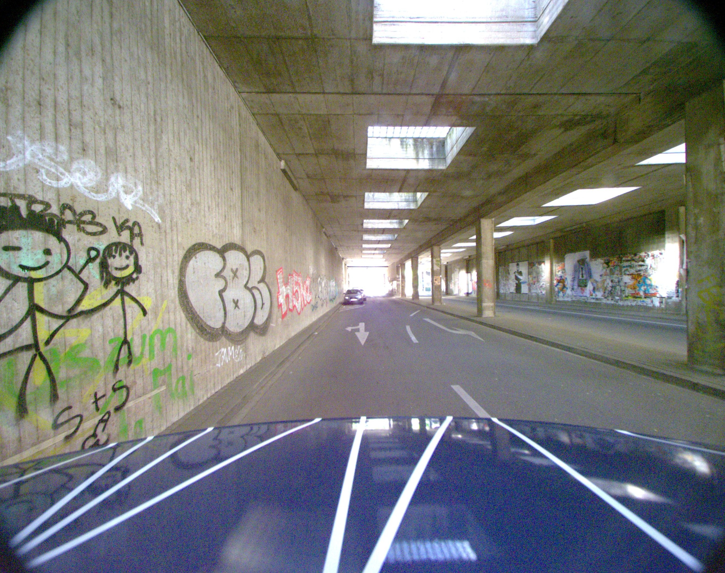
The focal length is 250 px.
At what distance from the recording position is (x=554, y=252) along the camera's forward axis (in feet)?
57.7

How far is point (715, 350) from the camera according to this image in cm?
357

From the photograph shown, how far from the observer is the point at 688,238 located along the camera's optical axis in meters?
3.83

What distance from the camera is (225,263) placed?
13.1 ft

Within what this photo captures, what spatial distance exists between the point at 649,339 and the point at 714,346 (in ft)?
15.0

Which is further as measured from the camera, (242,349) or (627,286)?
(627,286)

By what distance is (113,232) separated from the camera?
2.21 m

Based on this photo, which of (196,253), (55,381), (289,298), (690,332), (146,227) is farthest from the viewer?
(289,298)

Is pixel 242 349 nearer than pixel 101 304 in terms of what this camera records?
No

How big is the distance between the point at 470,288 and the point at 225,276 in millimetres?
31370

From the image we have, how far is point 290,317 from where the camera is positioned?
7.50m

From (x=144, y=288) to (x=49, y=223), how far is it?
88cm

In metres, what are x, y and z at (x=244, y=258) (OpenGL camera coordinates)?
(-2.18, 0.56, -4.64)

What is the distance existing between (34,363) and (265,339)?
3929 millimetres

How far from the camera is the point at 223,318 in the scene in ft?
12.8

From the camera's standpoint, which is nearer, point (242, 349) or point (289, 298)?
point (242, 349)

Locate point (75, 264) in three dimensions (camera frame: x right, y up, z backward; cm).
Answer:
(-216, 19, -191)

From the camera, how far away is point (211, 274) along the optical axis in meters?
3.62

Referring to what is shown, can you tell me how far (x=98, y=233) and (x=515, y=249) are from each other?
25.1 meters

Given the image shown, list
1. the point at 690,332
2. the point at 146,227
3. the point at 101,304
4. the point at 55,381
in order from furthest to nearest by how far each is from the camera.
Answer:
the point at 690,332, the point at 146,227, the point at 101,304, the point at 55,381

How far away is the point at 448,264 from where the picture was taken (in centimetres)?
3860

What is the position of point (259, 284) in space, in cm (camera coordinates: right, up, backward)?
(-219, 10, -536)

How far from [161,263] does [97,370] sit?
1.16 m
